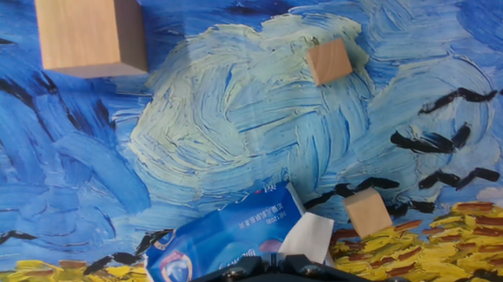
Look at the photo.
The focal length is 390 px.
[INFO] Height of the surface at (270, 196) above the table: 3.4 centimeters
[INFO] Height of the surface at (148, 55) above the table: 0.0 centimeters
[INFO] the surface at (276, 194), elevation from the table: 3.4 centimeters
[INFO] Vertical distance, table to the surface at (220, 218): 3.3 centimeters
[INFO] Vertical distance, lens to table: 35.5 centimeters
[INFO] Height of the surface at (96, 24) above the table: 5.5 centimeters
